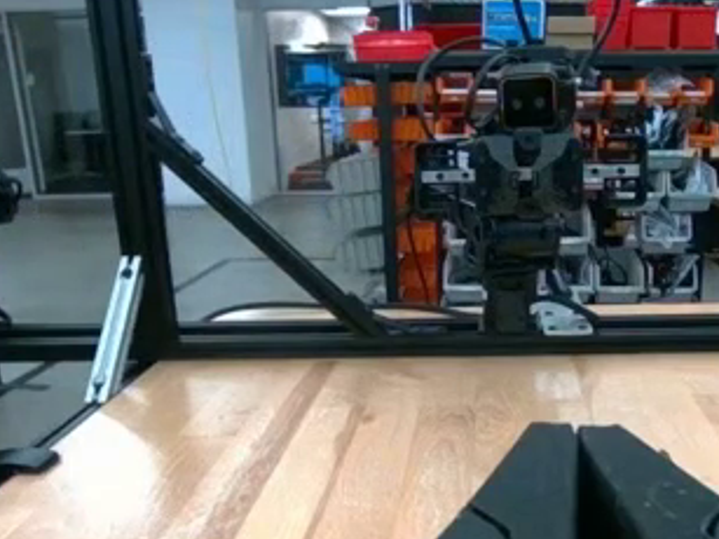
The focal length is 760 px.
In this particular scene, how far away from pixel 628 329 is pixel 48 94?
4992 millimetres

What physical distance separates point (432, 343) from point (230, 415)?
20.9 cm

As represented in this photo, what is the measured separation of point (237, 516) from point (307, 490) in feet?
0.156

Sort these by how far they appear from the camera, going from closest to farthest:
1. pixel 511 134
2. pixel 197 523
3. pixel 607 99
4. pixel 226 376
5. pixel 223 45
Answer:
pixel 197 523
pixel 511 134
pixel 226 376
pixel 607 99
pixel 223 45

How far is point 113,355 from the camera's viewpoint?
734 millimetres

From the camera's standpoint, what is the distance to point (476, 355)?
0.742 m

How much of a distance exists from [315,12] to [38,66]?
5.622 ft

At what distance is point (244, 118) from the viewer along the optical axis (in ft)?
15.855

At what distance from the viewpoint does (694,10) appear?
6.747 ft

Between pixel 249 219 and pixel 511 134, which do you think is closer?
pixel 511 134

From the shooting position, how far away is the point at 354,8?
187.84 inches

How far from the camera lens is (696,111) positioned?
2122 mm

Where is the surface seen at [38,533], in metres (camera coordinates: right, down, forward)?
(-0.191, 0.160, 0.495)

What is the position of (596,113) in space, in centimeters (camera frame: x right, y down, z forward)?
(66.6, -43.9, 209.6)

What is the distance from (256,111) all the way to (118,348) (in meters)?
4.239

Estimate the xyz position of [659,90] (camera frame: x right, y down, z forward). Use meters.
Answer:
(0.842, -0.507, 2.066)

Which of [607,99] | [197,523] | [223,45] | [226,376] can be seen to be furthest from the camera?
[223,45]

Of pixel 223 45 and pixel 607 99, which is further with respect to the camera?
pixel 223 45

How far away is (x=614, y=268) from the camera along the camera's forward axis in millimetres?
2327

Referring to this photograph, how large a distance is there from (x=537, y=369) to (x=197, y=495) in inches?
12.79

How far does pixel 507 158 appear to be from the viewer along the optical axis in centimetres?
57.6

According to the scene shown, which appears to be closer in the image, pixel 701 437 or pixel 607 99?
pixel 701 437

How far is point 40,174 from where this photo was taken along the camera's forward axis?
5.171 m
